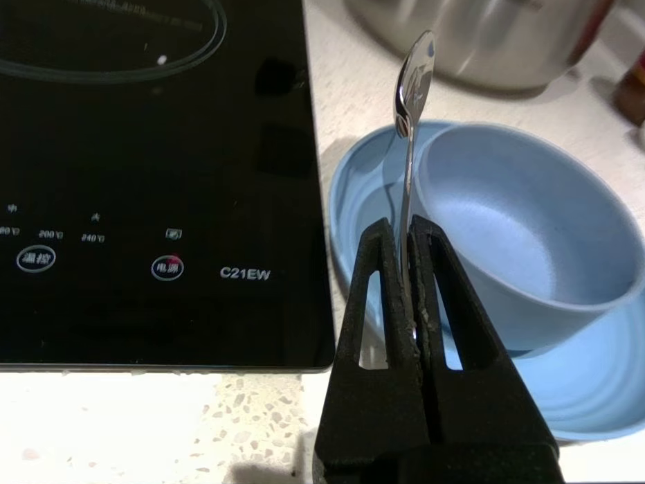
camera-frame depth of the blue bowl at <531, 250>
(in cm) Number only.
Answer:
25.1
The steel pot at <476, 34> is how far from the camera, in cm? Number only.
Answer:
34.4
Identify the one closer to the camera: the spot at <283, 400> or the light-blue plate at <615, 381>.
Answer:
spot at <283, 400>
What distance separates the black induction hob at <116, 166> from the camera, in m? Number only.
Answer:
0.229
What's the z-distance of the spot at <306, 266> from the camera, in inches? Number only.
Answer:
8.3
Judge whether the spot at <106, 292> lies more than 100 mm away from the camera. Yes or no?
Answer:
yes
